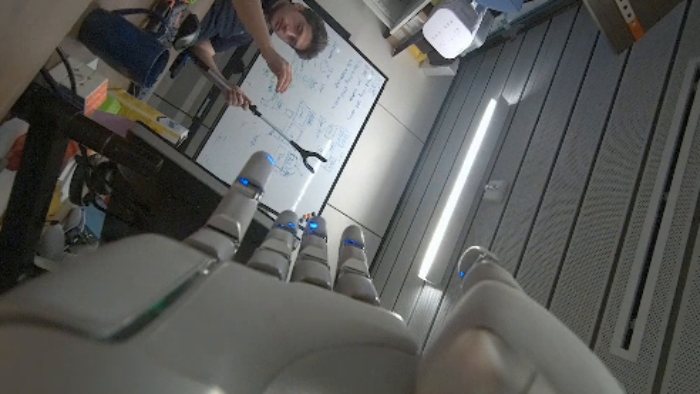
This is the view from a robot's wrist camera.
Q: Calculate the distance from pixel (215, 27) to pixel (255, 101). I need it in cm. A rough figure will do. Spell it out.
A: Fifty-one centimetres
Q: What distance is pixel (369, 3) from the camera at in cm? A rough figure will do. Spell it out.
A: Two hundred twenty-three centimetres
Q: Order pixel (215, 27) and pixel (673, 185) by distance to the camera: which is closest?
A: Pixel (673, 185)
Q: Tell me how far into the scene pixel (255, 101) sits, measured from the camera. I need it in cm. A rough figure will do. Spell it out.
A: One hundred ninety-one centimetres
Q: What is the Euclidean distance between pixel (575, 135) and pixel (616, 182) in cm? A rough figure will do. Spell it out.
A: Thirty-five centimetres
